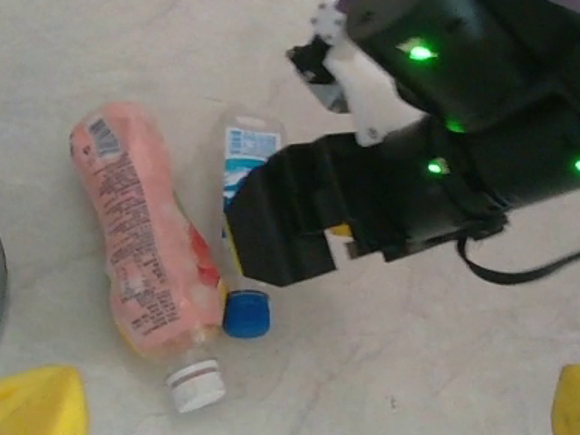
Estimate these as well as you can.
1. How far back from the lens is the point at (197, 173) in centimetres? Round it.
47
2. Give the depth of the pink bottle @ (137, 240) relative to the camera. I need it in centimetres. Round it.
36
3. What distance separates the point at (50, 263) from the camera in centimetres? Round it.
41
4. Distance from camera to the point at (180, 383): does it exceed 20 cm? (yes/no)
Yes
